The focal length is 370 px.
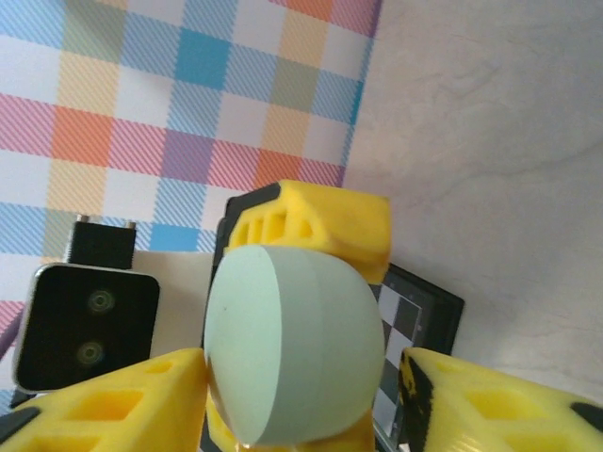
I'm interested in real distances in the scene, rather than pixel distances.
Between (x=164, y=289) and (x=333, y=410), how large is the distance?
0.346 feet

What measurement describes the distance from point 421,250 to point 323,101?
39.9 centimetres

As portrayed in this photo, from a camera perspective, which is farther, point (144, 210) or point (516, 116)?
point (144, 210)

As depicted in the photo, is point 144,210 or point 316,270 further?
point 144,210

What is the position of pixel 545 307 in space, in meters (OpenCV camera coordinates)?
(0.214, 0.069, 0.316)

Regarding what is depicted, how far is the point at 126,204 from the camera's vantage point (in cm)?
66.9

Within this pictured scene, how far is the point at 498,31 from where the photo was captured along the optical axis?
40.7 centimetres

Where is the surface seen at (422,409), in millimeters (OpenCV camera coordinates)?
(25, 36, 74)

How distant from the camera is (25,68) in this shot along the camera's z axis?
0.583m

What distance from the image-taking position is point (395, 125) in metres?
0.576

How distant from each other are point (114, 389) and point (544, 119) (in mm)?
401

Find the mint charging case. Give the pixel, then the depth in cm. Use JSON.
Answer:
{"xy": [292, 344], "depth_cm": 6.6}

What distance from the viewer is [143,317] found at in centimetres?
13.6

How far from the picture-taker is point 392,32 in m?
0.622

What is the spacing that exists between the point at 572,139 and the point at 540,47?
0.108 metres

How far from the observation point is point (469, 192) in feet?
1.361

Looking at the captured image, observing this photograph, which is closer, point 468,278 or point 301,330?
point 301,330

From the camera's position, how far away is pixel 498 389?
0.069 m
